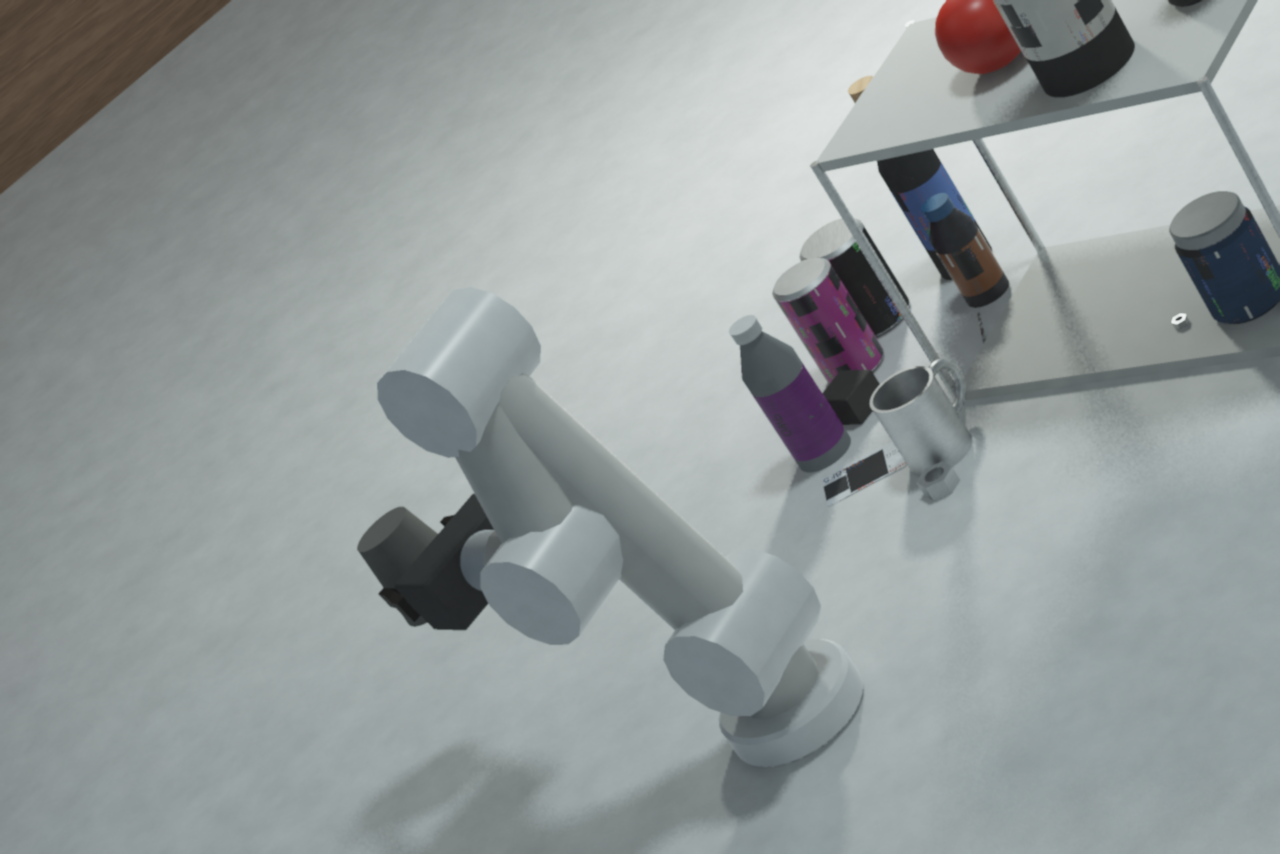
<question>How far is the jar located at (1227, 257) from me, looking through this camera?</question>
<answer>2.61 m</answer>
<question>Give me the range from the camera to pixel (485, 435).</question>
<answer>2.43 m</answer>
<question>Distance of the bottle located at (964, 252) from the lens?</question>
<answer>2.92 m</answer>
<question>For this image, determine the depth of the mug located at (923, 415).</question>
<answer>2.72 m</answer>
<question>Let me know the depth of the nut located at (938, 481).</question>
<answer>2.71 m</answer>
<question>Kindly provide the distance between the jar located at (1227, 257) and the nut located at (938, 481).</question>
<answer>0.33 m</answer>
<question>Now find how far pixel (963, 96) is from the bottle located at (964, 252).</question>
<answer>0.30 m</answer>
